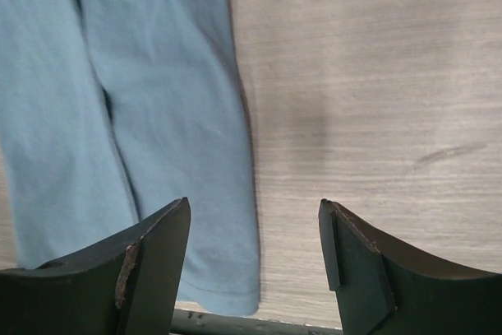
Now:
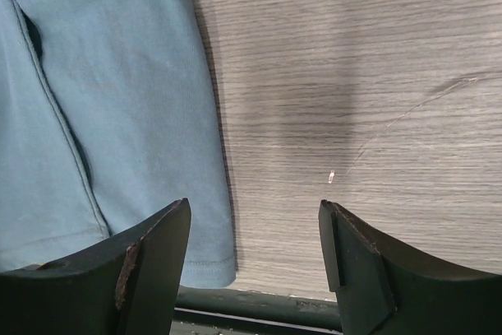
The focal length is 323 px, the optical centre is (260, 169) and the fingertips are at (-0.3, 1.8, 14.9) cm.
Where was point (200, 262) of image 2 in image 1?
[231, 293]
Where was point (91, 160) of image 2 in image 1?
[142, 202]
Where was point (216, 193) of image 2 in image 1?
[247, 234]
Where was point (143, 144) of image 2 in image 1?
[191, 193]
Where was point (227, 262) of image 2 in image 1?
[253, 294]
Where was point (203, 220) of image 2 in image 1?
[235, 256]
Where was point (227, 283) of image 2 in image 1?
[251, 312]
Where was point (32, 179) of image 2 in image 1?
[92, 216]
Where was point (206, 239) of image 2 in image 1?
[237, 273]
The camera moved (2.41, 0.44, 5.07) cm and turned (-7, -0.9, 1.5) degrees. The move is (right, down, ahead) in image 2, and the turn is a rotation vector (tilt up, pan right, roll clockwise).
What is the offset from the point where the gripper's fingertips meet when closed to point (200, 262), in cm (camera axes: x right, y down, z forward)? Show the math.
Same point in image 1: (231, 293)
Lens distortion: small
Without the rotation = (231, 293) rotated by (7, 0.9, -1.5) degrees = (240, 250)
Parallax in x = 240 − 200 = 40 px
Pixels from centre = 240 − 260 = -20 px
Depth = (focal length × move right − pixels from centre × move ahead) / parallax = (323 × 2.41 − (-20) × 5.07) / 40 = (778.43 − (-101.4)) / 40 = 879.83 / 40 = 22.0 cm
Right of the camera = (x − centre x) × depth / focal length = (200 − 260) × 22.0 / 323 = -4.1 cm
Down from the camera = (y − centre y) × depth / focal length = (262 − 169) × 22.0 / 323 = 6.3 cm
Offset = (right, down, depth) − fingertips = (-4.1, 6.3, 22.0) − (-0.3, 1.8, 14.9) = (-3.8, 4.5, 7.1) cm
Between the fingers? no
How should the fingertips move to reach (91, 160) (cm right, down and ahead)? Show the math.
Same point in image 1: (142, 202)
Lens distortion: small
Without the rotation = (142, 202) rotated by (7, 0.9, -1.5) degrees = (149, 165)
Parallax in x = 149 − 91 = 58 px
Pixels from centre = 149 − 260 = -111 px
Depth = (focal length × move right − pixels from centre × move ahead) / parallax = (323 × 2.41 − (-111) × 5.07) / 58 = (778.43 − (-562.77)) / 58 = 1341.2 / 58 = 23.1 cm
Right of the camera = (x − centre x) × depth / focal length = (91 − 260) × 23.1 / 323 = -12.1 cm
Down from the camera = (y − centre y) × depth / focal length = (160 − 169) × 23.1 / 323 = -0.6 cm
Offset = (right, down, depth) − fingertips = (-12.1, -0.6, 23.1) − (-0.3, 1.8, 14.9) = (-11.8, -2.4, 8.2) cm
Between the fingers? no
